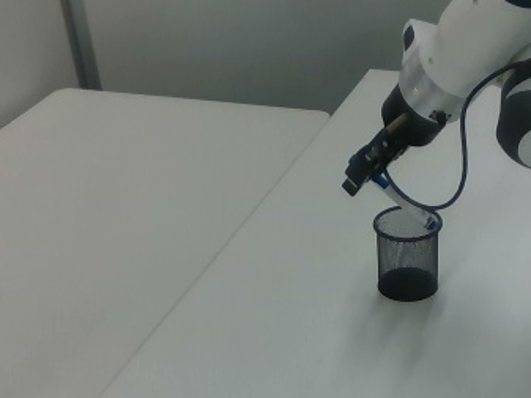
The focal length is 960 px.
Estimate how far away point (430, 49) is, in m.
1.032
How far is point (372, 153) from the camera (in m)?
1.133
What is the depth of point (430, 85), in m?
1.043
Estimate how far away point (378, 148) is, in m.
1.137
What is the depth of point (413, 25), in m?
1.099
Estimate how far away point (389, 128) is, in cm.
112.1
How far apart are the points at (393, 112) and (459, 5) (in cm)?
16.1
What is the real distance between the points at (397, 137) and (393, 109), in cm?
3.4
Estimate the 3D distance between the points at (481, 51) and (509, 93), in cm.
5.3
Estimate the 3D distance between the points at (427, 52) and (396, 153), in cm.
15.2
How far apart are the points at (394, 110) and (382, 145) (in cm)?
4.9
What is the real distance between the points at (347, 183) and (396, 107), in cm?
14.0
